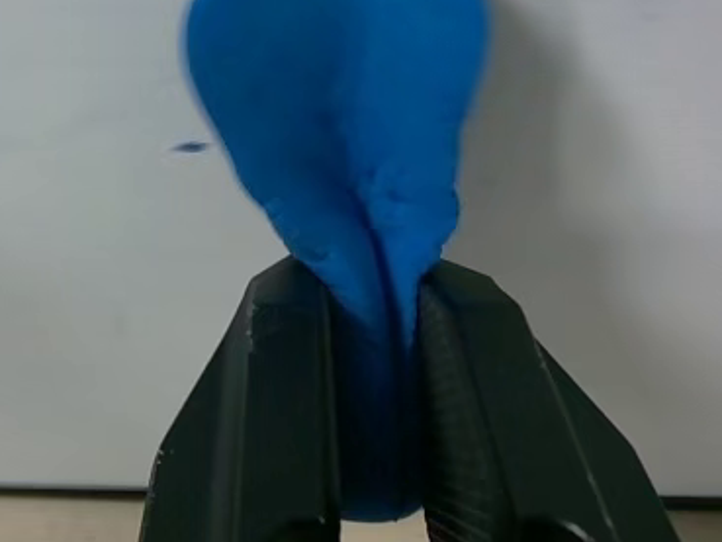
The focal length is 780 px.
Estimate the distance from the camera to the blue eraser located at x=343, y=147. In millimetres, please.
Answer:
87 millimetres
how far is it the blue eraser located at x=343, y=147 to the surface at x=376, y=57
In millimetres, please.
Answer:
11 millimetres
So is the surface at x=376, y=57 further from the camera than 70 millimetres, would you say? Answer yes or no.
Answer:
yes
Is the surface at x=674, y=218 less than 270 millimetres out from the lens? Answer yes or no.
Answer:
yes
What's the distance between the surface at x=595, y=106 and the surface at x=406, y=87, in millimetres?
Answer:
32 millimetres
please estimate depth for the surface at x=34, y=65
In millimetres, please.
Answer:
101 millimetres
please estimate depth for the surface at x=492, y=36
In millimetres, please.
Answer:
100 millimetres
